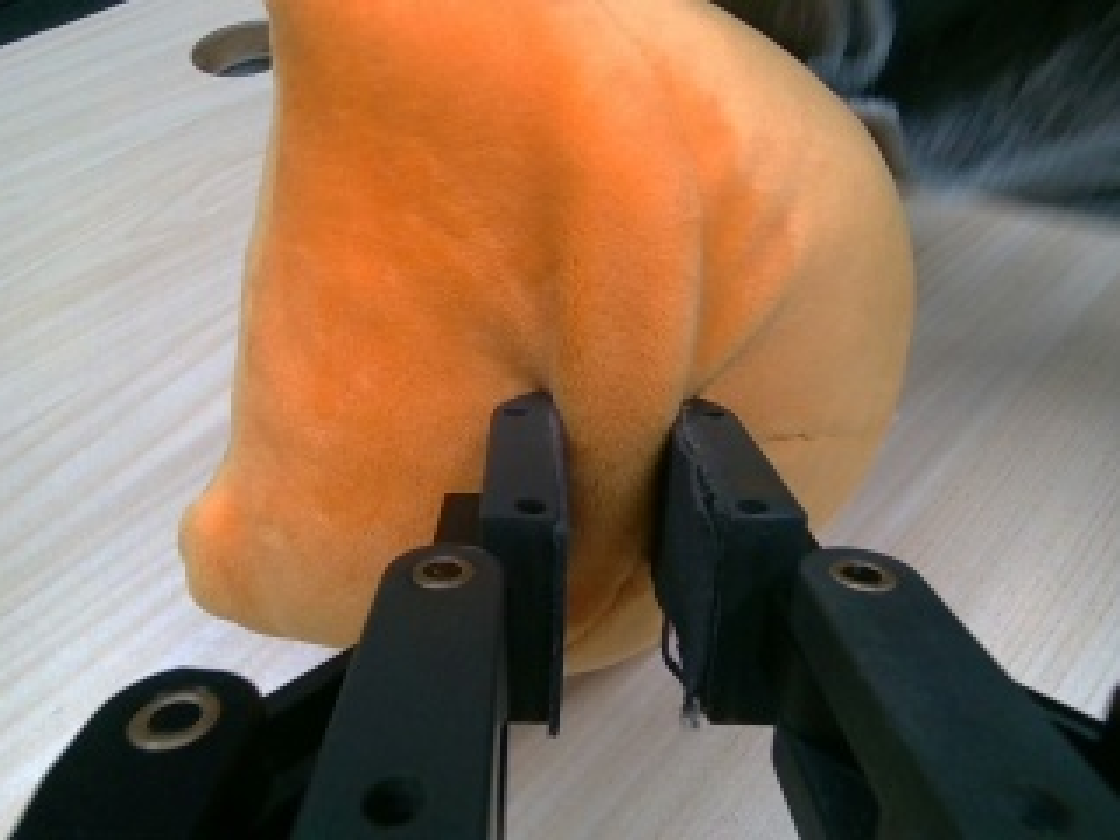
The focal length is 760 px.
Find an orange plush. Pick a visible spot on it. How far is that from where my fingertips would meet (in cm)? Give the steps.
Where the fingertips would meet: at (611, 463), depth ≈ 11.2 cm
Orange plush: at (582, 215), depth ≈ 8.9 cm
Forward = object depth − fingertip depth = 8.9 − 11.2 = -2.3 cm
Right of the fingertips ≈ -0.6 cm
Down from the fingertips ≈ -3.0 cm
Straight-line distance = √(forward² + right² + down²) = √((-2.3)² + (-0.6)² + (-3.0)²) = 3.8 cm
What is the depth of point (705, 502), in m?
0.08
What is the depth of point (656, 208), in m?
0.09
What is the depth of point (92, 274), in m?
0.25
